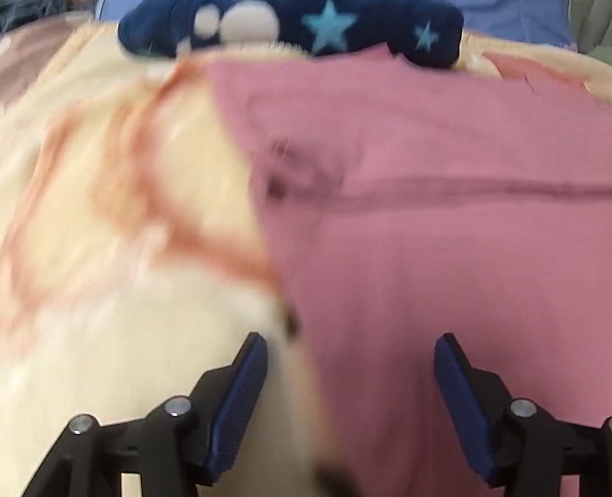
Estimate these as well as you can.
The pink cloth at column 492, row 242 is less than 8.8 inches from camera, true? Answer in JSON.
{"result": true}
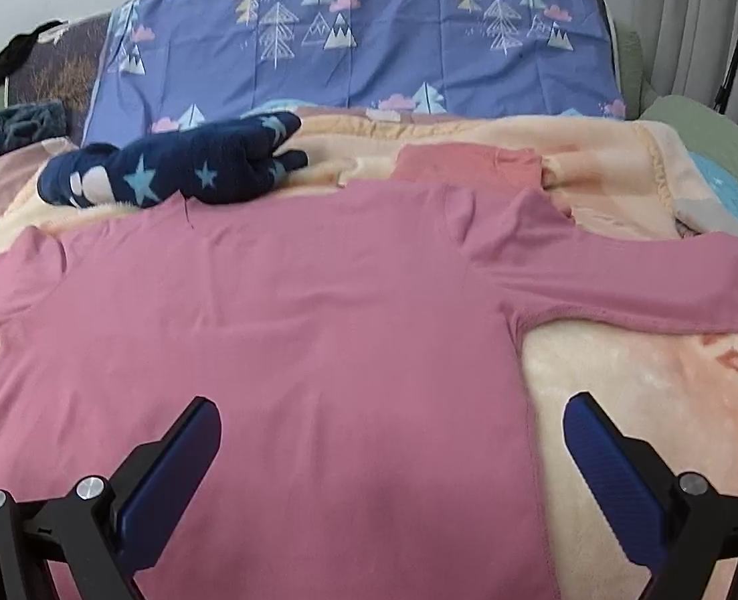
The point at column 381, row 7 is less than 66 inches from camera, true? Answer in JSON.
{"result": true}
